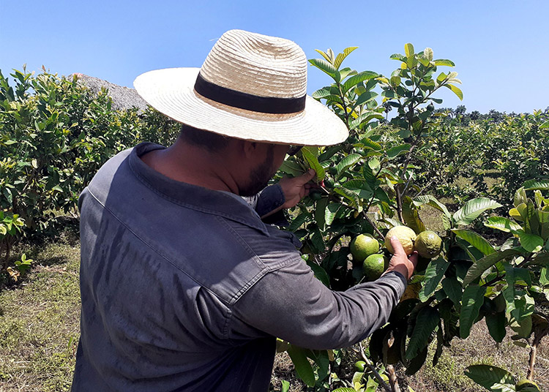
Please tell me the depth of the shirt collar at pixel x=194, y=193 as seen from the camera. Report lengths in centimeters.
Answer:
83.3 centimeters
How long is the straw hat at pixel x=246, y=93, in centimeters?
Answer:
35.7 centimeters
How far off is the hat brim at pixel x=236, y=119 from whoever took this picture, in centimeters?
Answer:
86.5 centimeters
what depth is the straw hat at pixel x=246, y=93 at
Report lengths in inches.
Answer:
34.7 inches
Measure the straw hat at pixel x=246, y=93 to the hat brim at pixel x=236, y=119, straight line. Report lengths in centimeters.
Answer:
5.1 centimeters
